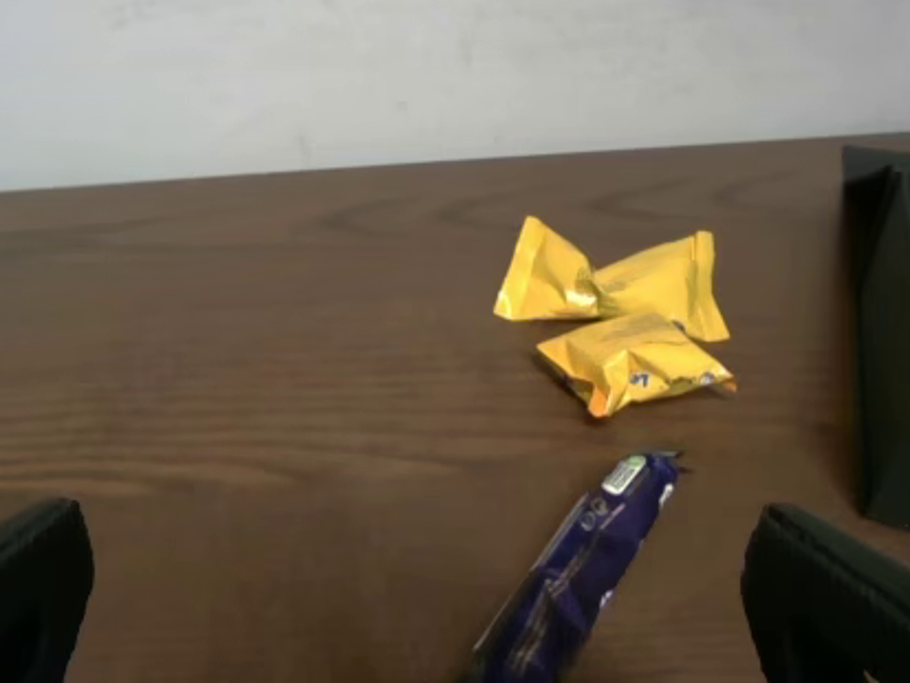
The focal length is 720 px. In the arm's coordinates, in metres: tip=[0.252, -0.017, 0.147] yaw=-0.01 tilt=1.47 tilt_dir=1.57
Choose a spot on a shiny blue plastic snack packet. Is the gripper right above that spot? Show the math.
Shiny blue plastic snack packet: pixel (534, 637)
Going straight down, the gripper lands: below the picture
Error right in the picture: about 0.033 m
Error up in the picture: about 0.063 m
Picture right, in the arm's axes = (cos(yaw), sin(yaw)) = (cos(-0.01), sin(-0.01)) = (1.000, -0.010)
Picture up, in the arm's axes = (-sin(yaw), cos(yaw)) = (0.010, 1.000)
Move = error right * picture right + error up * picture up = 0.033 * (1.000, -0.010) + 0.063 * (0.010, 1.000) = (0.034, 0.063) m
Target = tip + move = (0.252, -0.017) + (0.034, 0.063) = (0.286, 0.046) m
Length of the move = sqrt(0.034^2 + 0.063^2) = 0.072 m
Lined up (within 0.02 m)? 0.072 >= 0.02, so no
